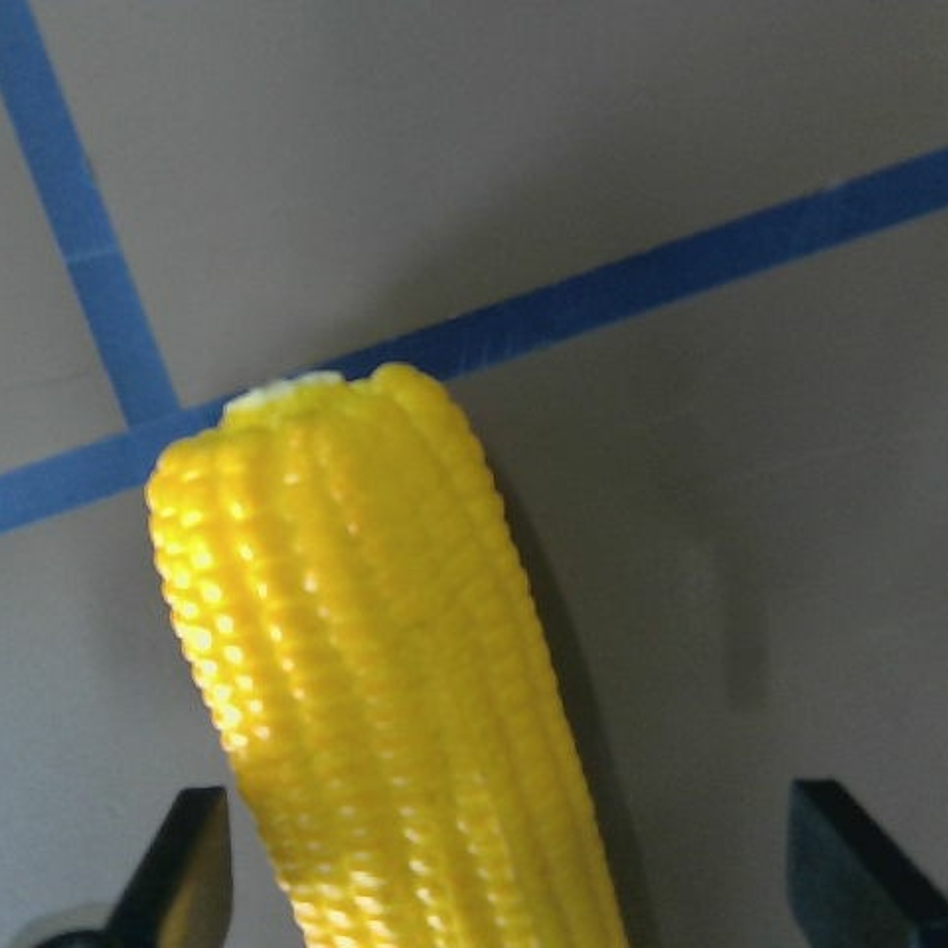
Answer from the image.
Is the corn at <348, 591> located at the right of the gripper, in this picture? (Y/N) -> N
